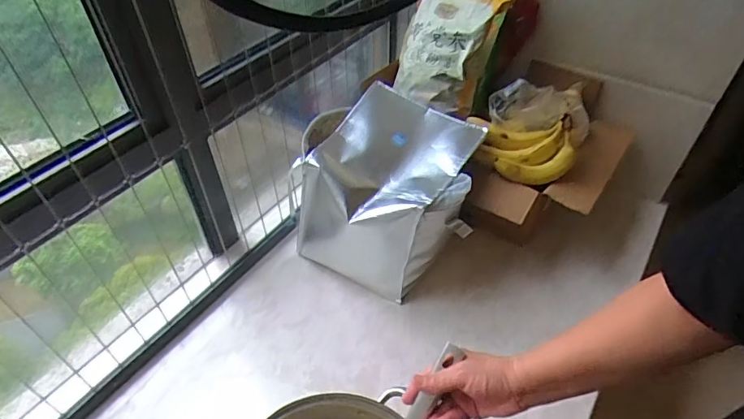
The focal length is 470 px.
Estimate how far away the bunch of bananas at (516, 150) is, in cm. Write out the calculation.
Opposite edges: (474, 154), (577, 152)
Real size ≈ 21.9 cm
Size in pixels = √((577 - 474)² + (154 - 152)²) = 103 px
Depth = focal length × real size / size in pixels = 470 × 21.9 / 103 = 99.9 cm
